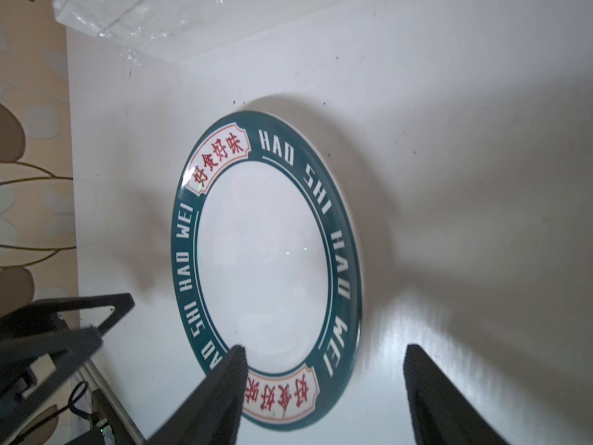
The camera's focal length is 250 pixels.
- From the camera, how far is the spot at pixel (106, 381)? Use a full sentence.
- The distance between the camera and the spot at pixel (106, 381) comes out to 43.0 centimetres.
- What depth does the camera see the spot at pixel (314, 258) at? Use a full sentence.
- The spot at pixel (314, 258) has a depth from the camera of 13.8 centimetres.
- What's the distance to the spot at pixel (448, 310) from the camera position? Use a full sentence.
- The z-distance from the camera to the spot at pixel (448, 310) is 9.8 centimetres.
- Determine whether the spot at pixel (134, 217) or the spot at pixel (539, 394) is closer to the camera. Use a full sentence.
- Of the two, the spot at pixel (134, 217) and the spot at pixel (539, 394), the one nearest the camera is the spot at pixel (539, 394).
